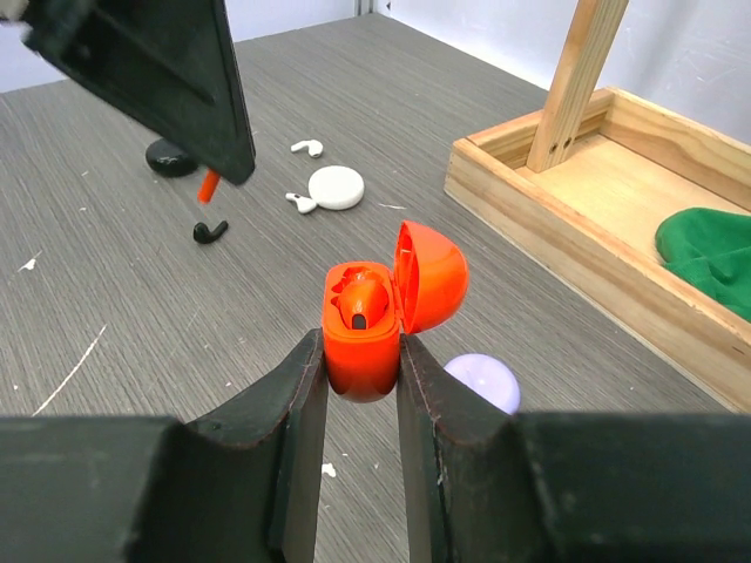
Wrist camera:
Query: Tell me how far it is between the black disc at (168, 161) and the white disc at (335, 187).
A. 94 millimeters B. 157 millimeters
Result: B.
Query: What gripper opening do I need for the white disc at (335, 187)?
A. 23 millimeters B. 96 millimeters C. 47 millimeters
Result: C.
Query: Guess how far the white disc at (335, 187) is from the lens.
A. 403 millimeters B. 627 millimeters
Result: A.
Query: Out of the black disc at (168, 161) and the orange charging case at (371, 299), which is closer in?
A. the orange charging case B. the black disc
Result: A.
